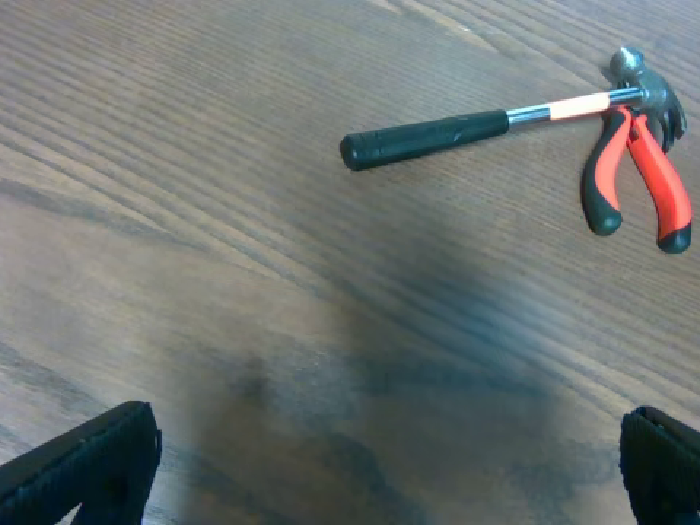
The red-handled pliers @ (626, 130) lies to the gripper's right.
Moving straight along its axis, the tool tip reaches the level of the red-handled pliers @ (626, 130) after 7 inches.
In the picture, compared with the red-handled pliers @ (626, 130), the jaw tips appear lower.
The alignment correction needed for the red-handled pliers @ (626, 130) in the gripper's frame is 5 inches right and 1 inch up.
